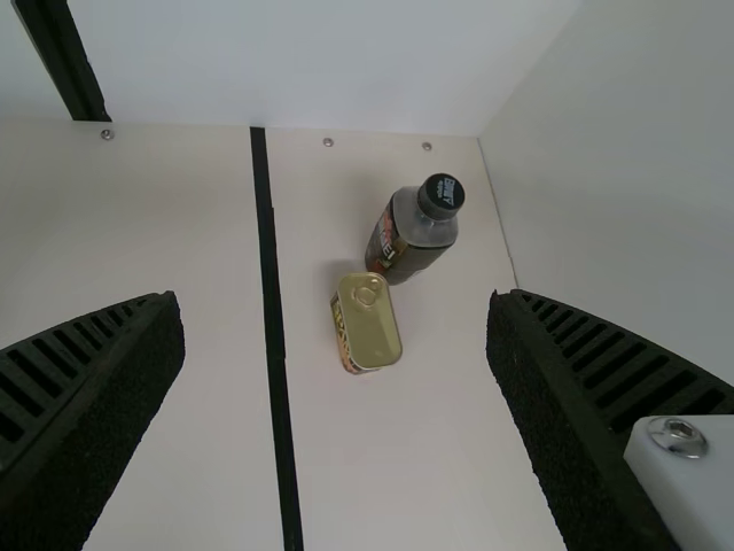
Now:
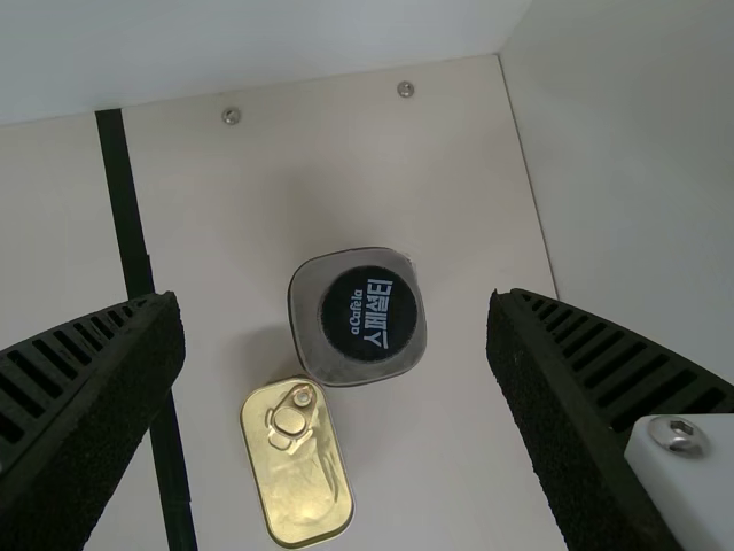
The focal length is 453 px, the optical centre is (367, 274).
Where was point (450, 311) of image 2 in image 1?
[450, 268]
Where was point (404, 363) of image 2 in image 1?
[448, 236]
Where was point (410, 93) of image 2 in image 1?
[429, 148]
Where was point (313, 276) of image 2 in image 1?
[407, 190]
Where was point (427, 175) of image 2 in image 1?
hidden
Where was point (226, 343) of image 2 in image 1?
[316, 265]
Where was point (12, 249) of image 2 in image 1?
[190, 191]
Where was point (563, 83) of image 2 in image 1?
[516, 147]
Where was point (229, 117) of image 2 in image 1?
[327, 143]
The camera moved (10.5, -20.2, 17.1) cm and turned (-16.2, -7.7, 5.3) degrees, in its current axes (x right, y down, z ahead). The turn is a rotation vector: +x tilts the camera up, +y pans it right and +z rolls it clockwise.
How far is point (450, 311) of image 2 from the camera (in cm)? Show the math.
In image 1: (450, 268)
Lens distortion: small
With the camera's turn undone = (450, 268) rotated by (16.2, 7.7, -5.3) degrees = (514, 122)
Shift in y = 122 - 311 = -189 px
Pixels from centre = 122 - 274 = -152 px
Depth = (focal length * move down - pixels from centre * move ahead) / shift = (453 * (-20.2) - (-152) * 17.1) / (-189) = (-9150.6 - (-2599.2)) / (-189) = -6551.4 / (-189) = 34.7 cm
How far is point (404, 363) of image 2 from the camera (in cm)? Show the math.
In image 1: (448, 236)
Lens distortion: small
With the camera's turn undone = (448, 236) rotated by (16.2, 7.7, -5.3) degrees = (511, 85)
Shift in y = 85 - 363 = -278 px
Pixels from centre = 85 - 274 = -189 px
Depth = (focal length * move down - pixels from centre * move ahead) / shift = (453 * (-20.2) - (-189) * 17.1) / (-278) = (-9150.6 - (-3231.9)) / (-278) = -5918.7 / (-278) = 21.3 cm
